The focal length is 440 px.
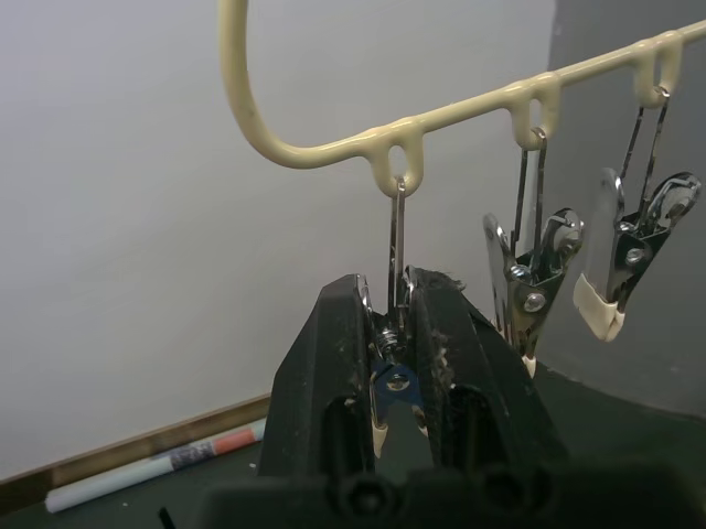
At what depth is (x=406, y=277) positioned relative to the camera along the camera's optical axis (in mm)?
100

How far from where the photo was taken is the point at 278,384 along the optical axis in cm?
6.9

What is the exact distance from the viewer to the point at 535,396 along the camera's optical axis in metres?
0.065

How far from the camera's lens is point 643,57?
0.162m

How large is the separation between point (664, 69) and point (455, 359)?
0.170 metres

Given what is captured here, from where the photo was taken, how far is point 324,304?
8.5 cm

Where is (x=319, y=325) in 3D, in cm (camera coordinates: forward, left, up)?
(7.8, 0.7, -1.1)

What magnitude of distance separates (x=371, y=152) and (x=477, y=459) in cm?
7.6

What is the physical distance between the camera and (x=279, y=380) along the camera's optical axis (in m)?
0.070

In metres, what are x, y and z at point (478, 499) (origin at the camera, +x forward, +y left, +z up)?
(0.044, -0.012, -0.024)

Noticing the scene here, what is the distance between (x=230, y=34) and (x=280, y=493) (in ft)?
0.273

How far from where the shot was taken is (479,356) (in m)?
0.070

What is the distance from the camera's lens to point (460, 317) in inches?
3.06

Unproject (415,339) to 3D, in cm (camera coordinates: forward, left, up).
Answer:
(8.9, -1.2, -1.6)

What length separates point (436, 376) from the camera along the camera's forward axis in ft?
0.226
